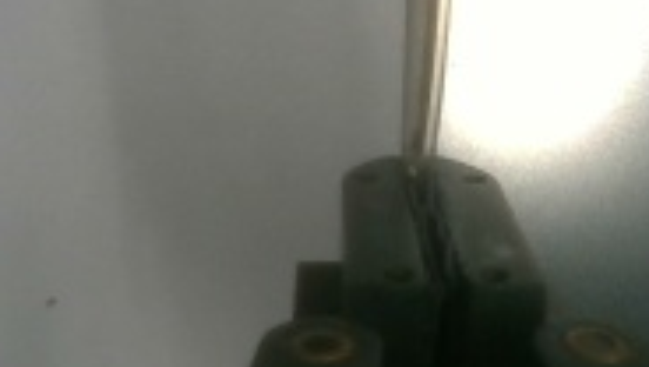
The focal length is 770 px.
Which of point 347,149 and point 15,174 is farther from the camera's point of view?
point 347,149

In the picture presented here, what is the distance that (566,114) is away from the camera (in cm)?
12.8

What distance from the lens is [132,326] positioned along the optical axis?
0.164 meters

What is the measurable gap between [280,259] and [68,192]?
0.049 meters

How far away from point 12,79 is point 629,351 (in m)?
0.139

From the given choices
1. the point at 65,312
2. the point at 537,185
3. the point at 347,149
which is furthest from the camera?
the point at 347,149

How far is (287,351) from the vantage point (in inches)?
2.84

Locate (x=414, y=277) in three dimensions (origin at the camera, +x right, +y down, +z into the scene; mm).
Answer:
(10, 10, 81)

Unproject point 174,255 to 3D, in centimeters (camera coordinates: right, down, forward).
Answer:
(-3.3, 1.6, 16.9)

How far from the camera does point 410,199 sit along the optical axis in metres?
0.103

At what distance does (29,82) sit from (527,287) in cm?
12.6

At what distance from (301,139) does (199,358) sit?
0.055 m

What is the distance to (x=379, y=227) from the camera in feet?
0.299

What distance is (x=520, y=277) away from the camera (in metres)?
0.079

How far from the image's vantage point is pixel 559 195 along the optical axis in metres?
0.132

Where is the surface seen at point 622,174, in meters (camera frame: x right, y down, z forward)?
(0.052, -0.002, 0.133)

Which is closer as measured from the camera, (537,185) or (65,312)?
(537,185)

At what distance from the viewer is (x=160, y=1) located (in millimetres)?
178

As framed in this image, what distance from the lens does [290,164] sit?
181mm

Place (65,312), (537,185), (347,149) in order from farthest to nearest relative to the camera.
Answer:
1. (347,149)
2. (65,312)
3. (537,185)

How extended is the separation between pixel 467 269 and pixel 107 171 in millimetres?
108

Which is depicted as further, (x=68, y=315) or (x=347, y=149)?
(x=347, y=149)

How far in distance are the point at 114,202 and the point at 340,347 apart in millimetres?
106
